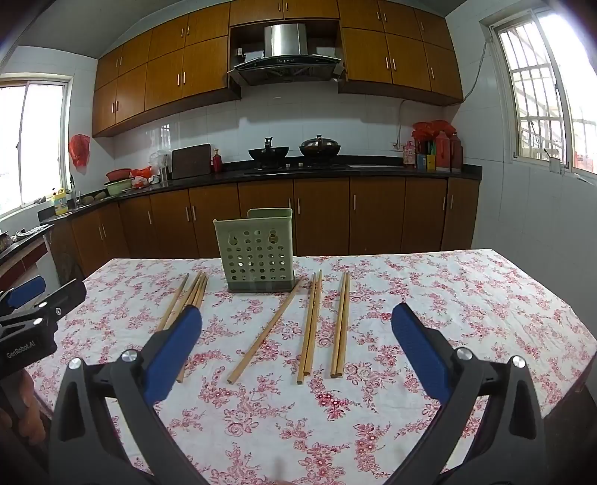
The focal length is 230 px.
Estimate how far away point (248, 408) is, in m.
0.198
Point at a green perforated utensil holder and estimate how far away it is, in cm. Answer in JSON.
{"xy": [256, 244], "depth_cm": 38.8}
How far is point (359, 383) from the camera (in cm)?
22.5
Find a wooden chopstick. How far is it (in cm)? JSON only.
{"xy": [235, 374], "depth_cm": 24.1}
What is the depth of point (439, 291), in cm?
38.3
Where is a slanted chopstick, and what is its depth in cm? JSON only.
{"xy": [343, 288], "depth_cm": 41.7}
